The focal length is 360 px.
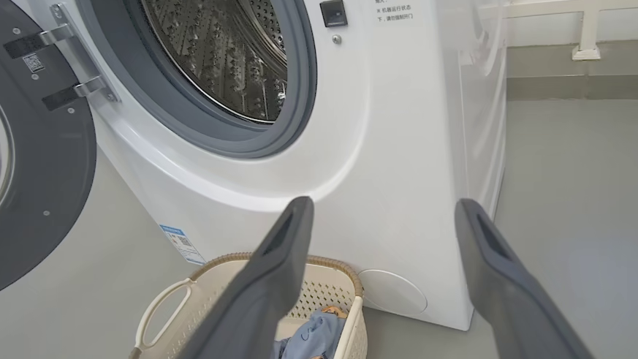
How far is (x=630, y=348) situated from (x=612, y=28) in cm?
90.6

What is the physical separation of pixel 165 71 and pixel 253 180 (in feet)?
0.651

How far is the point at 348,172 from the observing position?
1.255 feet

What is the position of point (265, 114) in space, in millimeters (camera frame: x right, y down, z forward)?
(-78, -97, 553)

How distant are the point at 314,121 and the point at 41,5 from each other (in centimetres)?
37.0

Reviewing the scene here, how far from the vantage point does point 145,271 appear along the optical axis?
0.822 m

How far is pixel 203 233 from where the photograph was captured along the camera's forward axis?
64.0 centimetres

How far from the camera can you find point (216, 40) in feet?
1.952

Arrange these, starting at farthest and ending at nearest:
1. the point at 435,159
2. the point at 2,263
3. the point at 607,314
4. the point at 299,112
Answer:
the point at 2,263 → the point at 607,314 → the point at 299,112 → the point at 435,159

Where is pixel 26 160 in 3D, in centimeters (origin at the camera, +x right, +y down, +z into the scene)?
(-35.3, -2.4, 48.2)

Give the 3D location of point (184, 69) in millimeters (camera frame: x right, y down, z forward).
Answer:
(-193, -160, 544)

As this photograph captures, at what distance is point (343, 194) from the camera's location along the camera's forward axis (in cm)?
40.6

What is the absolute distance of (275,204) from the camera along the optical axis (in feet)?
1.645

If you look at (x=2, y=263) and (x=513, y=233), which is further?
(x=513, y=233)

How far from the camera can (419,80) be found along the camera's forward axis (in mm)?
274

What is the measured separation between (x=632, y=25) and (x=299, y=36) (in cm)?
107.0

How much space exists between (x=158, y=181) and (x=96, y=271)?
1.352ft

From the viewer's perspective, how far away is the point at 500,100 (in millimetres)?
560

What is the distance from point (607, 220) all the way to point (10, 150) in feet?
2.826

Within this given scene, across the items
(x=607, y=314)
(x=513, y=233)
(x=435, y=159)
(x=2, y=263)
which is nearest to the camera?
(x=435, y=159)

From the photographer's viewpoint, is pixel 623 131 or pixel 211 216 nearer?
pixel 211 216

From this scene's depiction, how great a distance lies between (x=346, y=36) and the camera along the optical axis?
0.298 meters

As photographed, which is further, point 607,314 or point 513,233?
point 513,233
